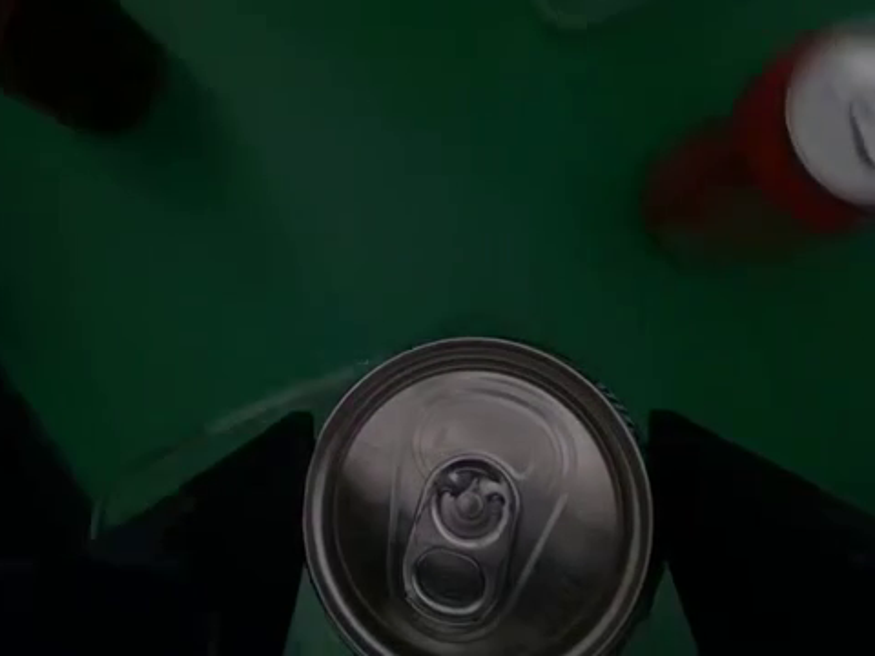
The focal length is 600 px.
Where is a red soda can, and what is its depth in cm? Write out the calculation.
Pixel: (843, 143)
Edges: (776, 61), (842, 232)
Size in pixels = sqrt((842 - 776)**2 + (232 - 61)**2) = 183 px
True size ~ 5.7 cm
Distance = focal length * true size / size in pixels = 600 * 5.7 / 183 = 18.7 cm
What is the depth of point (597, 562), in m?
0.092
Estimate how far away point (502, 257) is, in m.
0.305
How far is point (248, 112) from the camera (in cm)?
31.2
